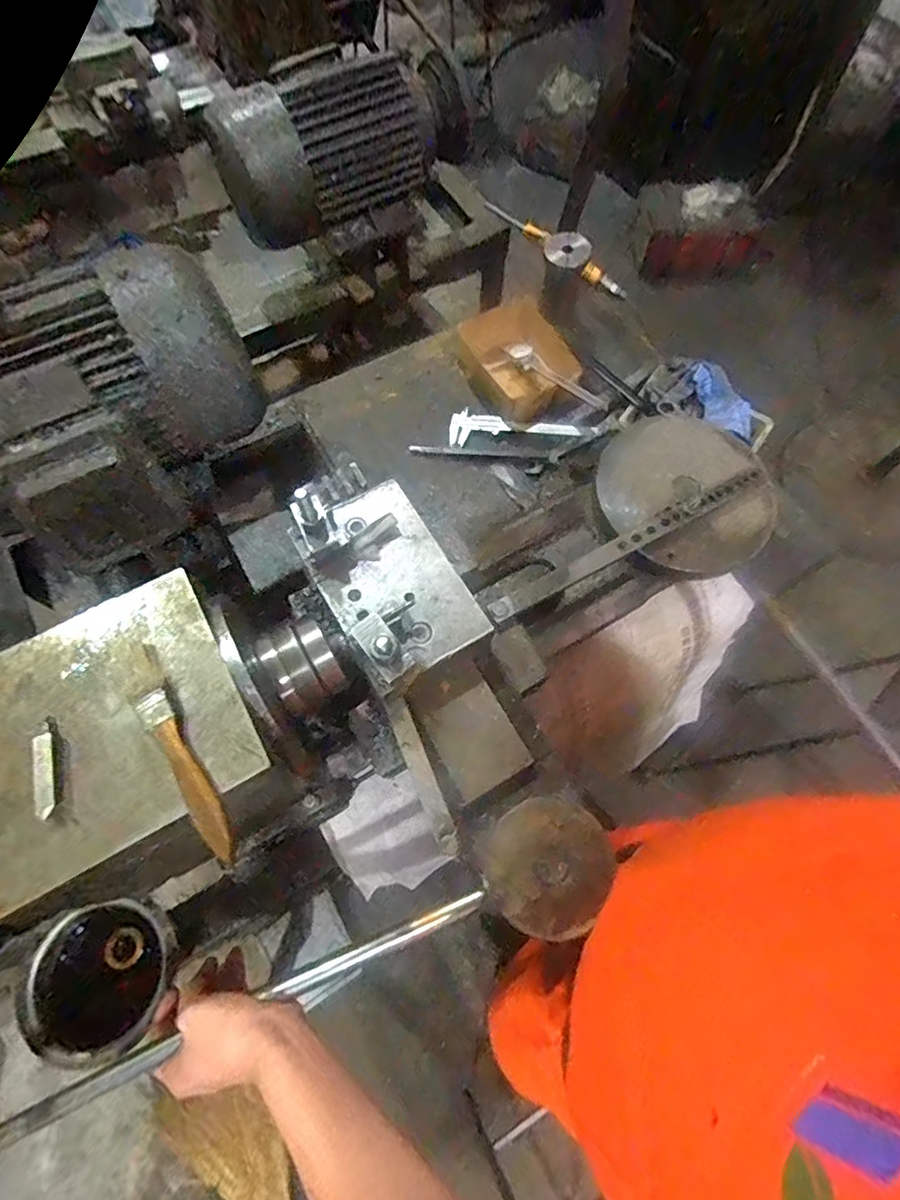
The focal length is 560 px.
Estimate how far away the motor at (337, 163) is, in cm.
75.9
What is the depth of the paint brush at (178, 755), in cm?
33.7
